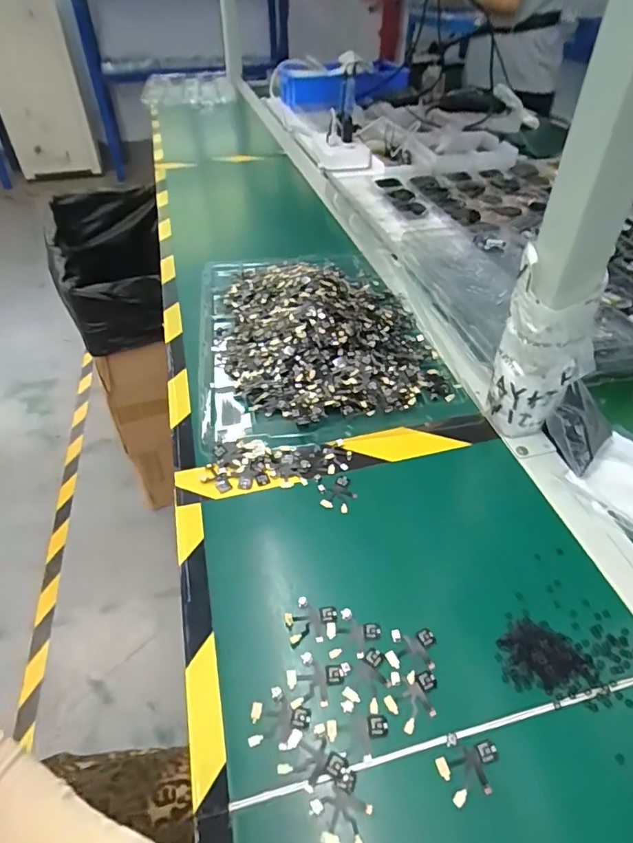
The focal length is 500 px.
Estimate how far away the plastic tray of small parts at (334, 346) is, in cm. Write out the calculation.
Edge pixels: (200, 400), (469, 402)
Physical span: about 31.5 cm
Span in pixels = sqrt((469 - 200)^2 + (402 - 400)^2) = 269 px
Distance from the camera = focal length * physical span / span in pixels = 500 * 31.5 / 269 = 58.6 cm
